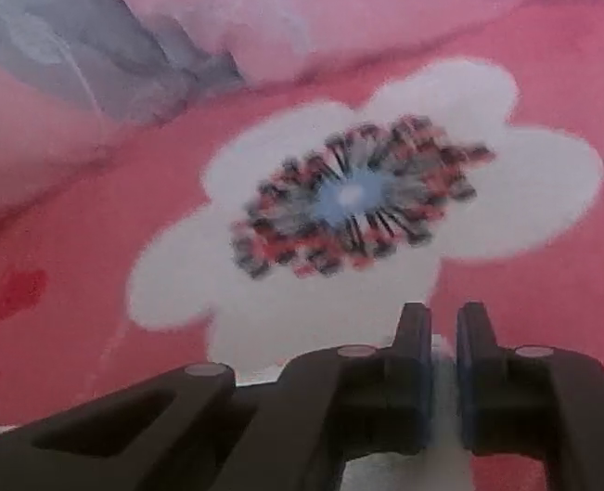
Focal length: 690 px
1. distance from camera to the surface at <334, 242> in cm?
About 31.5 cm.
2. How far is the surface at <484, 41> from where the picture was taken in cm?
Looks like 40.7 cm.
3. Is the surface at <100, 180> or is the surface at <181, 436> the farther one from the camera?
The farther one is the surface at <100, 180>.
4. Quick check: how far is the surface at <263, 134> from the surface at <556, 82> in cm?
Just about 18.7 cm.
